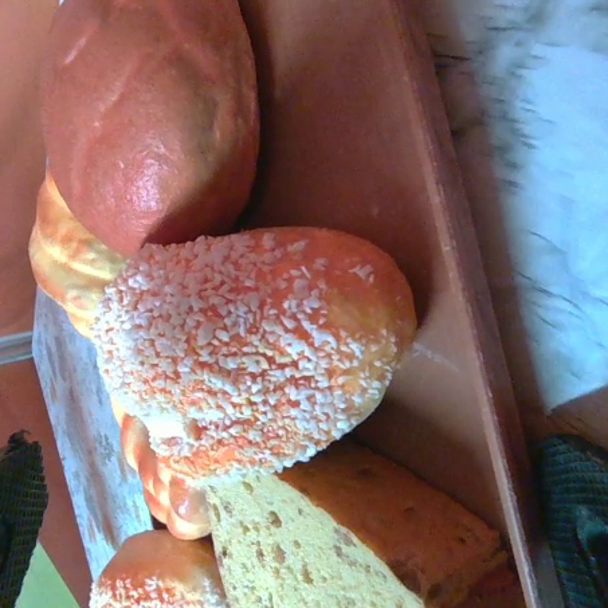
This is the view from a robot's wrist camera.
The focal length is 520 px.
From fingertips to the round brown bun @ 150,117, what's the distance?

About 8 cm.

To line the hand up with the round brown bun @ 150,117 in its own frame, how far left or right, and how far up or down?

Left by 3 cm and up by 5 cm.

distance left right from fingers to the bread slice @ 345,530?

Right by 1 cm.

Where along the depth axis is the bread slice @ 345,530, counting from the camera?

About 10 cm.

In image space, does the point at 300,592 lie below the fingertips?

Yes.

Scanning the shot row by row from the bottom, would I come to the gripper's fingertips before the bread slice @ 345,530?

No.

